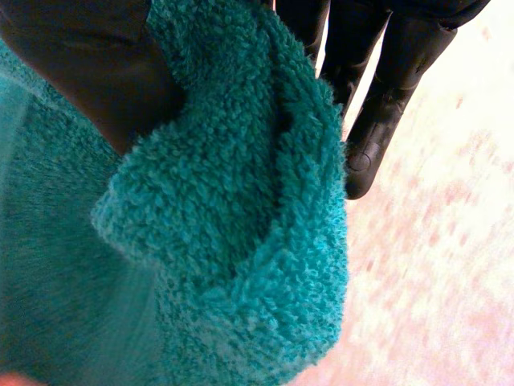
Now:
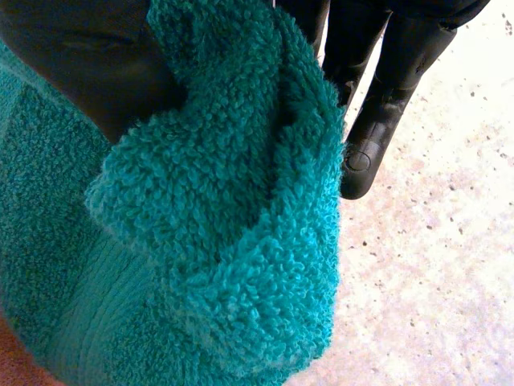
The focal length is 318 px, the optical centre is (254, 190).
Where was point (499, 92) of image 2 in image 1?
[485, 99]
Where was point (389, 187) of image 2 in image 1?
[388, 206]
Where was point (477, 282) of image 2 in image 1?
[484, 291]
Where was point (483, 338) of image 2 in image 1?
[496, 345]
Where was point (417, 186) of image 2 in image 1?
[414, 203]
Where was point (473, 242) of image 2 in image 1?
[475, 252]
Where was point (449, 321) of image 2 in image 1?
[460, 333]
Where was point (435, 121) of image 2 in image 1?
[426, 136]
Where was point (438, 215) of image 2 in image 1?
[439, 229]
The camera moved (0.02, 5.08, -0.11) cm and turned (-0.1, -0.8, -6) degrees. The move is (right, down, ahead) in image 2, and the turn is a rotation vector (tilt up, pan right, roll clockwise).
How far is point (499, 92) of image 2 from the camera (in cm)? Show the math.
Same point in image 1: (485, 99)
Lens distortion: small
Without the rotation = (485, 99) rotated by (0.1, 0.8, 6) degrees = (500, 123)
Shift in y = 123 - 92 = 31 px
Pixels from centre = 123 - 190 = -67 px
Depth = (focal length * move down - pixels from centre * move ahead) / shift = (318 * 5.08 - (-67) * (-0.11)) / 31 = (1615.44 - 7.37) / 31 = 1608.07 / 31 = 51.9 cm
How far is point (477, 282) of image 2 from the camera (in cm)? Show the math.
Same point in image 1: (484, 291)
Lens distortion: small
Without the rotation = (484, 291) rotated by (0.1, 0.8, 6) degrees = (479, 315)
Shift in y = 315 - 282 = 33 px
Pixels from centre = 315 - 190 = 125 px
Depth = (focal length * move down - pixels from centre * move ahead) / shift = (318 * 5.08 - 125 * (-0.11)) / 33 = (1615.44 - (-13.75)) / 33 = 1629.19 / 33 = 49.4 cm
